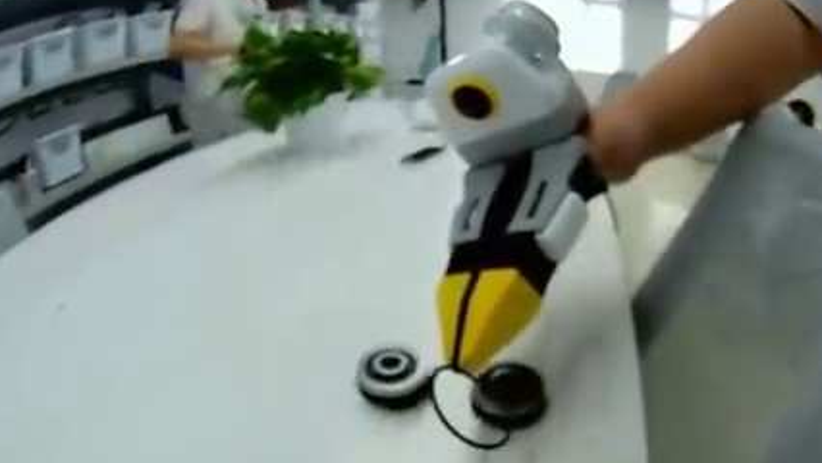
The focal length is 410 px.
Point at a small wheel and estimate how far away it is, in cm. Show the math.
Position in the image: (394, 384)
Edges: (357, 379), (427, 379)
Apparent span = 427 - 357 = 70 px
True span ≈ 4.0 cm
Depth = focal length * true span / apparent span = 410 * 4.0 / 70 = 23.4 cm
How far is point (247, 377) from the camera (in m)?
0.249
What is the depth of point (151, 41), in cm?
145.6
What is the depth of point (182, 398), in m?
0.227
